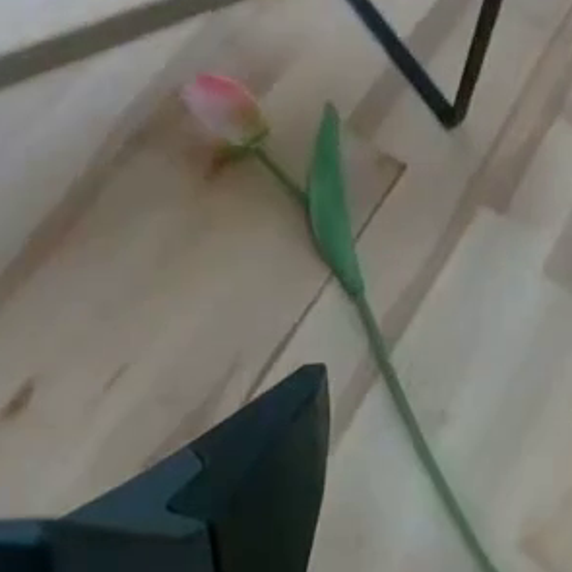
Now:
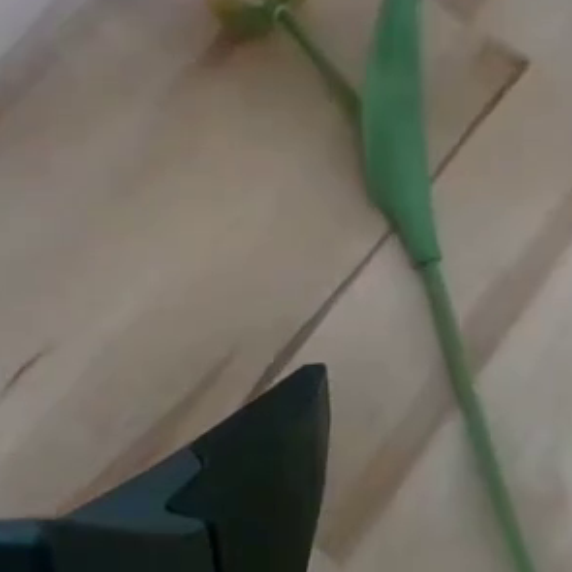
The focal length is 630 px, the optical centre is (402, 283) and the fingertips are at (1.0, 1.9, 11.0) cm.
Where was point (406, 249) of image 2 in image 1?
[342, 285]
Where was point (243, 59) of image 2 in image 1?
[230, 174]
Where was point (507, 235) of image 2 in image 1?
[402, 271]
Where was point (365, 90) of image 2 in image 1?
[310, 190]
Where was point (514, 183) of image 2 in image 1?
[404, 239]
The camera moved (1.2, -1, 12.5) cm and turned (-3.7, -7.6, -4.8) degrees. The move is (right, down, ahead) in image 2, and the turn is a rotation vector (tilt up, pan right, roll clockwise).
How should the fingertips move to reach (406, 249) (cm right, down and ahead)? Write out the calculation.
In image 1: (342, 285)
Lens distortion: small, but the point shifts too little to triangulate reliably
Estimated depth ≈ 18.4 cm
Right of the camera = (x - centre x) × depth / focal length = (406 - 402) × 18.4 / 630 = 0.1 cm
Down from the camera = (y - centre y) × depth / focal length = (249 - 283) × 18.4 / 630 = -1.0 cm
From the fingertips = (right, down, depth) - fingertips = (0.1, -1.0, 18.4) - (1.0, 1.9, 11.0) = (-0.9, -2.9, 7.4) cm
Is that point where the fingertips would close? no
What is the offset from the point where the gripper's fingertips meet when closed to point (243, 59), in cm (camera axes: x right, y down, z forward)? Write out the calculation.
In image 1: (230, 174)
Lens distortion: small
Corrected for the turn = (230, 174) rotated by (3.7, 7.6, 4.8) degrees = (327, 124)
Parallax in x = 327 - 243 = 84 px
Pixels from centre = 327 - 402 = -75 px
Depth = (focal length × move right - pixels from centre × move ahead) / parallax = (630 × 1.2 - (-75) × 12.5) / 84 = (756 - (-937.5)) / 84 = 1693.5 / 84 = 20.2 cm
Right of the camera = (x - centre x) × depth / focal length = (243 - 402) × 20.2 / 630 = -5.1 cm
Down from the camera = (y - centre y) × depth / focal length = (59 - 283) × 20.2 / 630 = -7.2 cm
From the fingertips = (right, down, depth) - fingertips = (-5.1, -7.2, 20.2) - (1.0, 1.9, 11.0) = (-6.1, -9.1, 9.2) cm
Is that point where the fingertips would close? no
